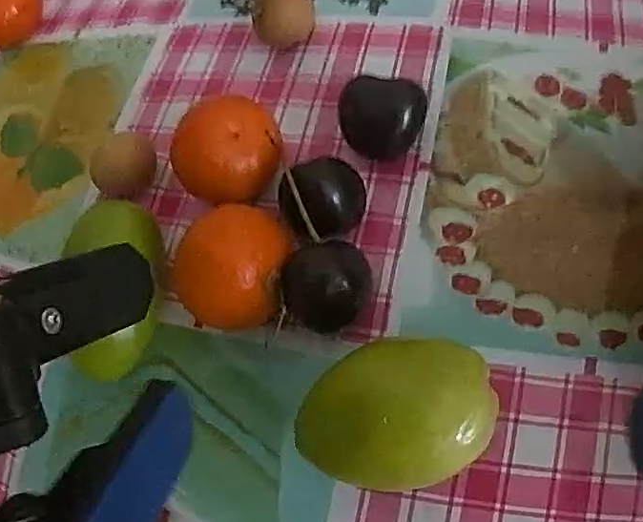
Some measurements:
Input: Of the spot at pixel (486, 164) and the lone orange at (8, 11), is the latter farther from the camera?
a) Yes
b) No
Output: a)
